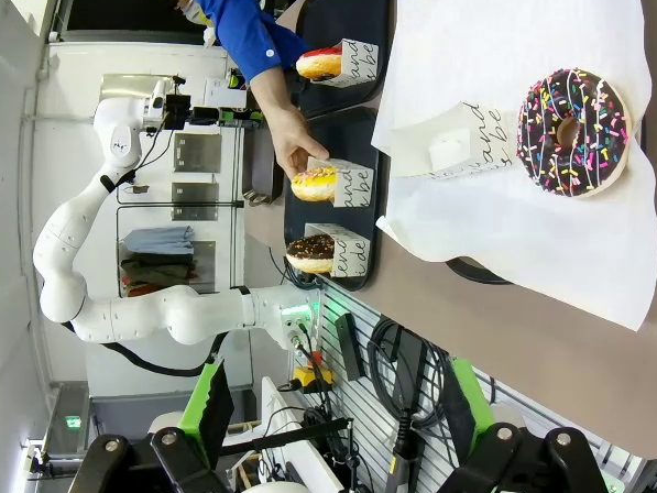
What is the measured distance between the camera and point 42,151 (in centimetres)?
335.7

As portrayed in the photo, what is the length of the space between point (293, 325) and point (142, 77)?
3757mm

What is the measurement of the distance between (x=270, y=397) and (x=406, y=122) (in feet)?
3.551

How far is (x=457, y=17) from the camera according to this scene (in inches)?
13.41

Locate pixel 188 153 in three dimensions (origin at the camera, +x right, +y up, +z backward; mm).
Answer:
(-1455, 977, -3914)

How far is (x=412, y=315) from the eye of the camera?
1.526ft

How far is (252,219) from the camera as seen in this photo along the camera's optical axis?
1.080 m

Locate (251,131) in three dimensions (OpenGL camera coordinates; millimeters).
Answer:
(-218, 327, -1086)

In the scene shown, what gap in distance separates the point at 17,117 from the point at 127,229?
5.572 feet

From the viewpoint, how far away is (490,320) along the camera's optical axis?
13.95 inches

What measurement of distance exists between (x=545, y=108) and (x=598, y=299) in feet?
0.463

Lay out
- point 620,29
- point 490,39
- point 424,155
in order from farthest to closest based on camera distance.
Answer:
1. point 424,155
2. point 490,39
3. point 620,29

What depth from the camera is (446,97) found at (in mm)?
365

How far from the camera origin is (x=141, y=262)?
3837 millimetres

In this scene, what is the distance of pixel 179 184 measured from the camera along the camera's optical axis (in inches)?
154.57

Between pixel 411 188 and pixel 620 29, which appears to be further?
pixel 411 188

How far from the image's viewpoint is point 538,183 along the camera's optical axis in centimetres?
25.7

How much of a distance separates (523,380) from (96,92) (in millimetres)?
4461

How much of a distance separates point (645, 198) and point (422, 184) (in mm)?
238

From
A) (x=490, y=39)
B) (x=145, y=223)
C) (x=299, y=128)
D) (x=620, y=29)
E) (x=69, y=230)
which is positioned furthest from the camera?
(x=145, y=223)

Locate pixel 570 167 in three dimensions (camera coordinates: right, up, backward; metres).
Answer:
(0.161, 0.053, -0.228)

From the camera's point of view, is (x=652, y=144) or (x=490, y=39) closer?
(x=652, y=144)

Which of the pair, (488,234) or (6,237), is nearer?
(488,234)
